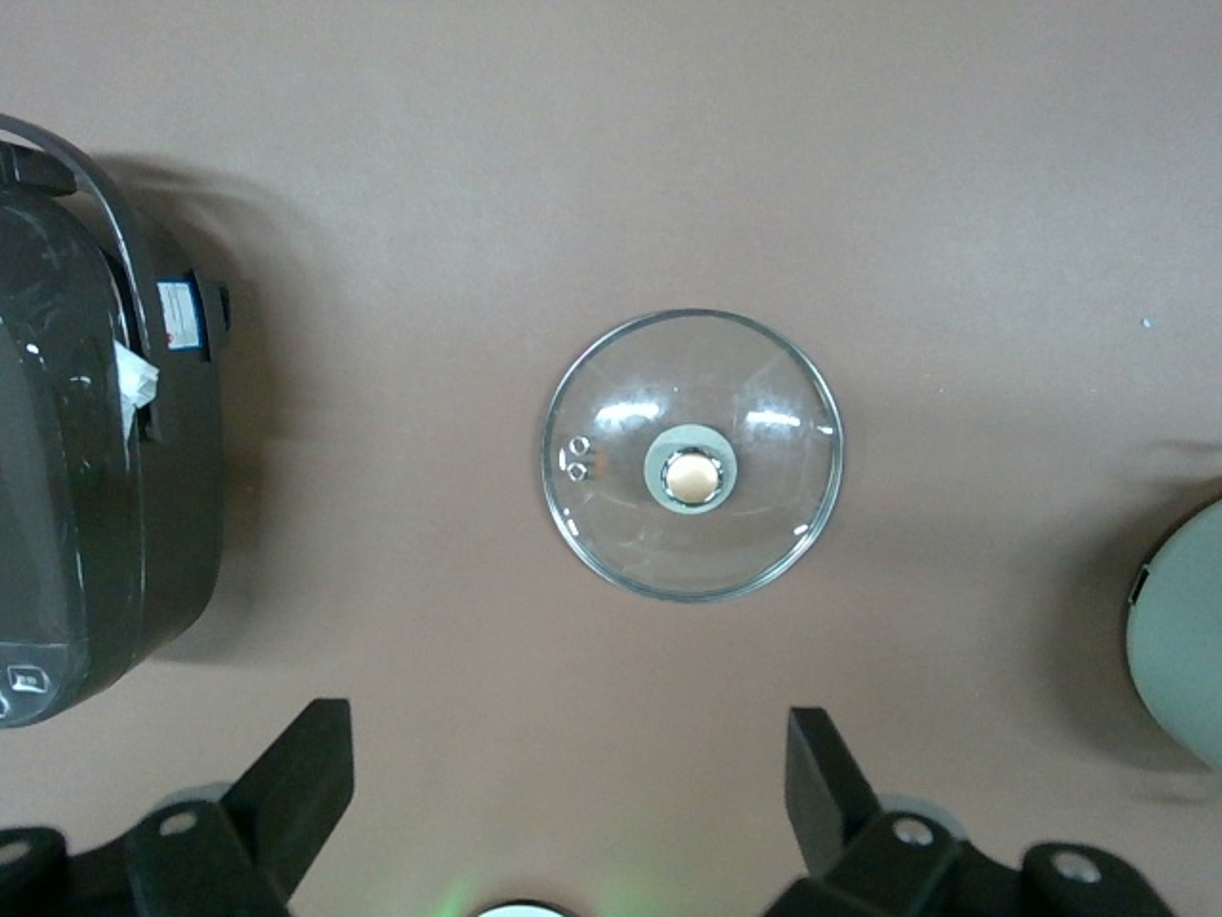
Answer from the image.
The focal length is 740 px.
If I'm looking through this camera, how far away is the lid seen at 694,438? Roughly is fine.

about 22 in

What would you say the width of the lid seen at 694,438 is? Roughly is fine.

about 9 in

